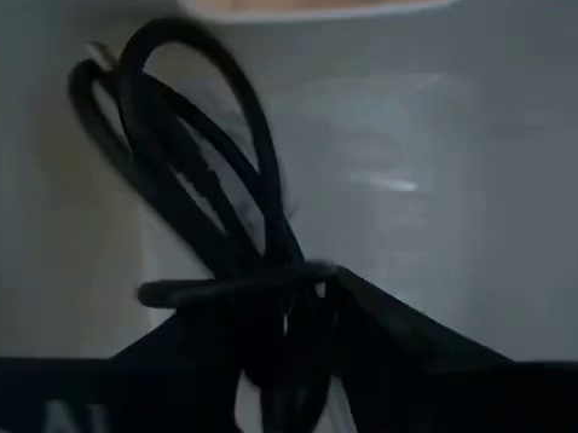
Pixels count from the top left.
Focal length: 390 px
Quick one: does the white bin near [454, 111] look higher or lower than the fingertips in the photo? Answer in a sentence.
In the photo, the white bin near [454, 111] appears higher than the fingertips.
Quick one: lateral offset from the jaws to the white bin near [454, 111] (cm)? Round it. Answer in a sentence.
To be in line with the white bin near [454, 111], the fingertips should slide 5 cm to the right.
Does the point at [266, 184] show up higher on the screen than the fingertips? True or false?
True.
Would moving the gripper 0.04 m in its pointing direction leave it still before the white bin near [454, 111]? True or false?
false
